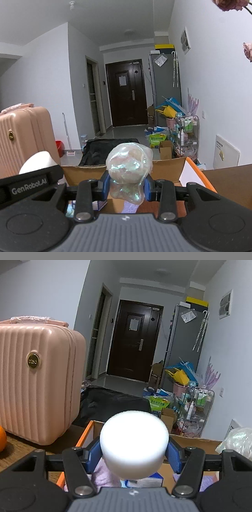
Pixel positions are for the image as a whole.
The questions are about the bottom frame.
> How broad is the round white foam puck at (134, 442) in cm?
5.3 centimeters
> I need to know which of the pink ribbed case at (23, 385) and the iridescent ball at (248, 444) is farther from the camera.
The pink ribbed case
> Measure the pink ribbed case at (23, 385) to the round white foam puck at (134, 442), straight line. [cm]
24.5 centimeters
